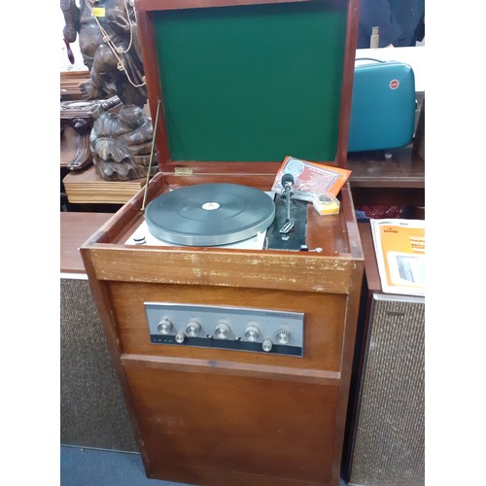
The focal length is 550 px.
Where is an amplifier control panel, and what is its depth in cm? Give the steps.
Pixel: (225, 328)
Edge pixels: (148, 320), (301, 333)
Span in the image = √((301 - 148)² + (333 - 320)²) = 154 px
Real span ≈ 33.9 cm
Depth = focal length · real span / span in the image = 550 · 33.9 / 154 = 121.1 cm
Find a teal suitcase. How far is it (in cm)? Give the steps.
Pixel: (382, 106)
Edge pixels: (375, 150), (388, 61)
Span in the image = √((388 - 375)² + (150 - 61)²) = 90 px
Real span ≈ 25.8 cm
Depth = focal length · real span / span in the image = 550 · 25.8 / 90 = 157.7 cm
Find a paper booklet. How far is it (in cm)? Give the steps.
Pixel: (311, 178)
Edge pixels: (275, 176), (346, 180)
Span in the image = √((346 - 275)² + (180 - 176)²) = 71 px
Real span ≈ 18.0 cm
Depth = focal length · real span / span in the image = 550 · 18.0 / 71 = 139.4 cm
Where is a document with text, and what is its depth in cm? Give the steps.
Pixel: (400, 255)
Edge pixels: (394, 219), (407, 295)
Span in the image = √((407 - 394)² + (295 - 219)²) = 77 px
Real span ≈ 17.9 cm
Depth = focal length · real span / span in the image = 550 · 17.9 / 77 = 127.9 cm
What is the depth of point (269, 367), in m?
1.26
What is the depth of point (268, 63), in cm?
136.5
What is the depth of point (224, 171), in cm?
150.8
